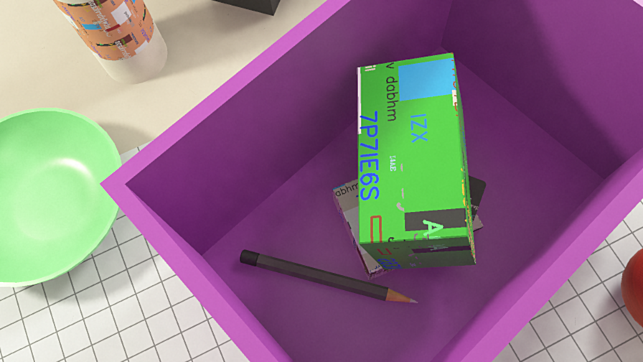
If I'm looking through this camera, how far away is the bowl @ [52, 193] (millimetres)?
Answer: 479
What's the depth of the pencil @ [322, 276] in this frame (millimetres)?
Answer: 435
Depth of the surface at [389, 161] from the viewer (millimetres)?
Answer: 359
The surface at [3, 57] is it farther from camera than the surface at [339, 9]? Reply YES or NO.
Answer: YES.
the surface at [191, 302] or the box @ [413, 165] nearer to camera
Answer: box @ [413, 165]
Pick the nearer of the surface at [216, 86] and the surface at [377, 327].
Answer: surface at [377, 327]
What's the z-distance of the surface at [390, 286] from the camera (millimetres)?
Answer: 440
